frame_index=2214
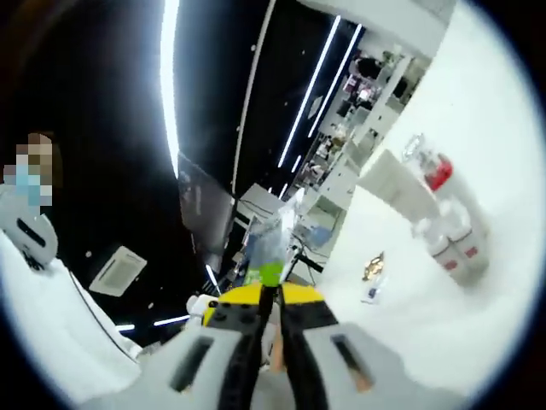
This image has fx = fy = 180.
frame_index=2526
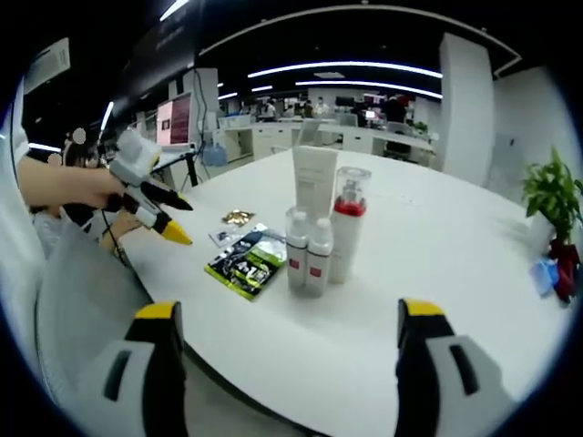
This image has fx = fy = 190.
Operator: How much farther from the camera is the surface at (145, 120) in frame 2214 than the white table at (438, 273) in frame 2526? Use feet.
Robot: 4.0
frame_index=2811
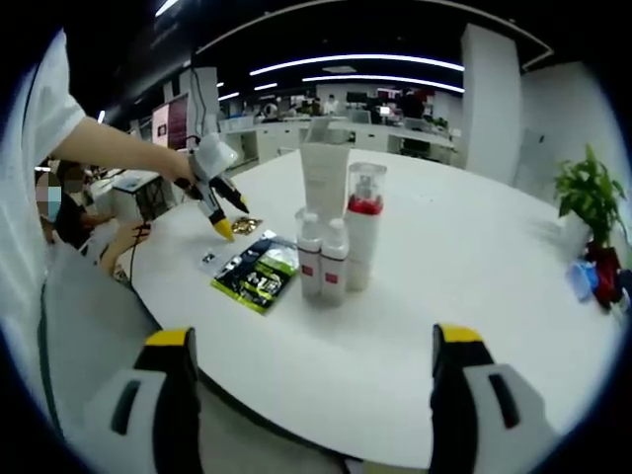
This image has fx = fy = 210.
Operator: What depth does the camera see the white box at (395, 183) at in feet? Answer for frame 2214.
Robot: 0.5
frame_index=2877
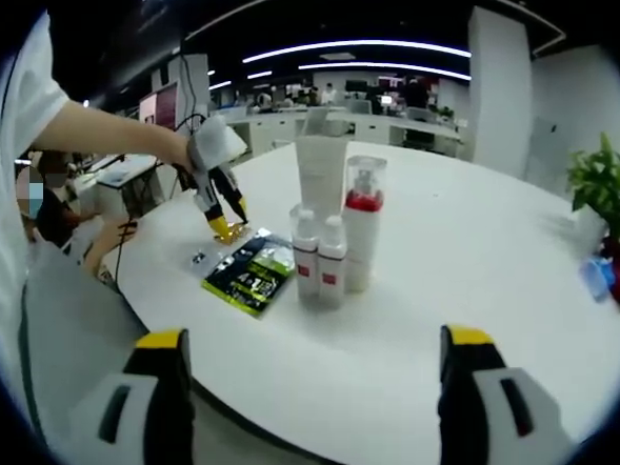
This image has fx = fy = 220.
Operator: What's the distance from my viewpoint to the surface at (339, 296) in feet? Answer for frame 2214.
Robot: 1.3
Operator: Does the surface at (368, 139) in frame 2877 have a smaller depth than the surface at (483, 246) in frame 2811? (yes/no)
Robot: No.
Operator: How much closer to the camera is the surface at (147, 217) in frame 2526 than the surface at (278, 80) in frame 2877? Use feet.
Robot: 15.1
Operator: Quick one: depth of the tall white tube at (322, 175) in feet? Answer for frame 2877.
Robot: 0.7
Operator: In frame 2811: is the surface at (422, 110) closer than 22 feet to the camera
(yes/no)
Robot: Yes.
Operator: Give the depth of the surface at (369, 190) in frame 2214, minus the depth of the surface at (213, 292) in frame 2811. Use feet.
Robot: -0.3
